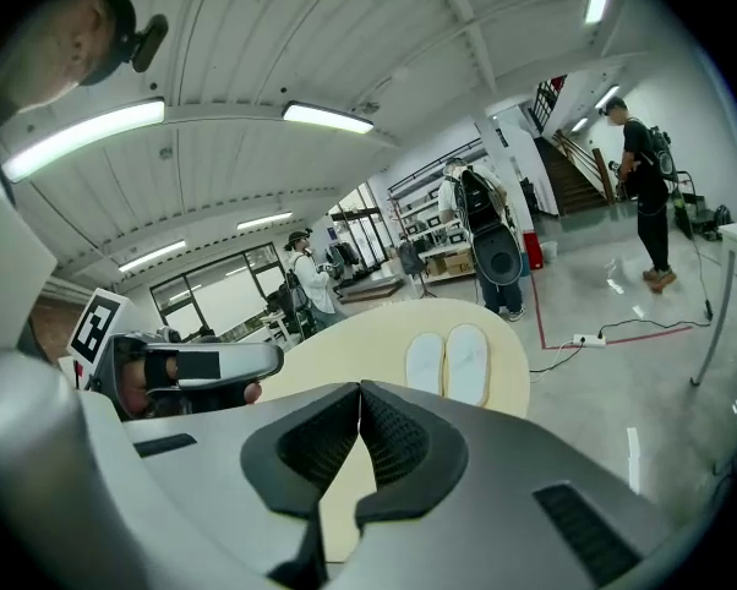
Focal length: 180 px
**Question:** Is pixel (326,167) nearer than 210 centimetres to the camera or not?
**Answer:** No

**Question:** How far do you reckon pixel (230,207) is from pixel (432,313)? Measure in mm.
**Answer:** Roughly 3651 millimetres

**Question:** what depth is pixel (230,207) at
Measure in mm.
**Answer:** Roughly 2599 millimetres

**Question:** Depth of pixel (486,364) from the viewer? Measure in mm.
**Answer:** Roughly 338 millimetres

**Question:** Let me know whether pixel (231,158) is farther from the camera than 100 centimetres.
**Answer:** Yes

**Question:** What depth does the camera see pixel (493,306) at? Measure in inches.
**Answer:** Roughly 64.3 inches

